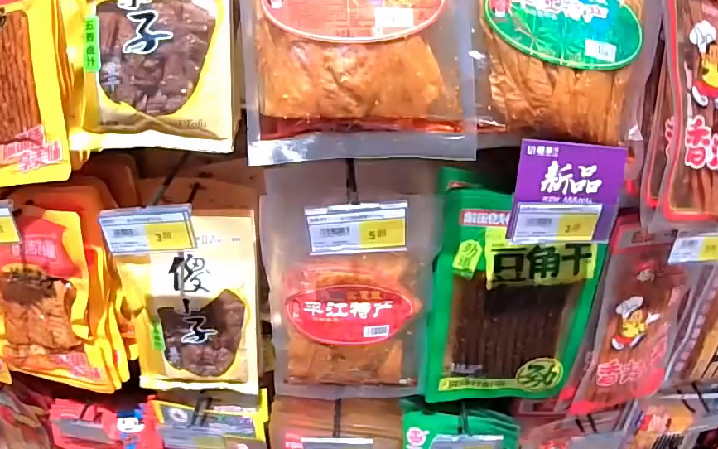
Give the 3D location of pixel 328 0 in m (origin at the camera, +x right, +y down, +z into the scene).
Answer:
(-0.017, -0.159, 0.337)

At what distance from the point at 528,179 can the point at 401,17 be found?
0.156 m

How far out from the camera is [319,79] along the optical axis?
36.2 cm

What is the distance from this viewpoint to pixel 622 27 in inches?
13.58

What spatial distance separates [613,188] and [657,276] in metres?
0.177

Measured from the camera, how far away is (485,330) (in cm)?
53.9

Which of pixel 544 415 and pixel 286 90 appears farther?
pixel 544 415

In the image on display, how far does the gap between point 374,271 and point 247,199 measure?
0.169m

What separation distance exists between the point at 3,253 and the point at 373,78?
17.89 inches

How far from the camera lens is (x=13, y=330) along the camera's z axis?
0.506 m

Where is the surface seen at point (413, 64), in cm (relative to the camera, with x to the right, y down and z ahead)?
(4.2, -11.5, 35.5)

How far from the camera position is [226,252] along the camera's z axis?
20.57 inches

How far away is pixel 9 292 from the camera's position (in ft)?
1.624

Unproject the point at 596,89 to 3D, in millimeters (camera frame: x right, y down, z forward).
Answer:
(191, -108, 363)

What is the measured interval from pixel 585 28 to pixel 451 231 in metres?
0.231

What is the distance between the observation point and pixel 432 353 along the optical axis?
555 mm

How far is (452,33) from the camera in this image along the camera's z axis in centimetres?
35.8

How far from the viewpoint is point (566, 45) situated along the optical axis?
1.179 feet

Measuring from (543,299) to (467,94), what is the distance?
25.2 centimetres
